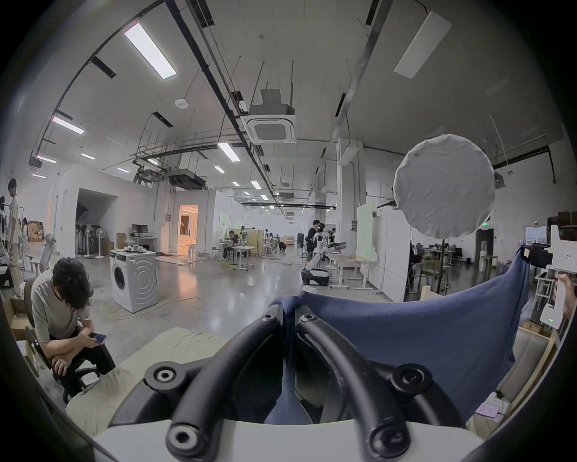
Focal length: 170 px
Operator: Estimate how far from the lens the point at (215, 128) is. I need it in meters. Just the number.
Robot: 5.23
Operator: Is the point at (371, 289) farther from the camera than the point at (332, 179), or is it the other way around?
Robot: point at (332, 179)
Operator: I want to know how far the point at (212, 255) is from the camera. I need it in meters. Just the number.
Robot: 6.50
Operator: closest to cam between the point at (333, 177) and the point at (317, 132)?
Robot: point at (317, 132)
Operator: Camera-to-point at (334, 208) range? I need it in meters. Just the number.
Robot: 7.44
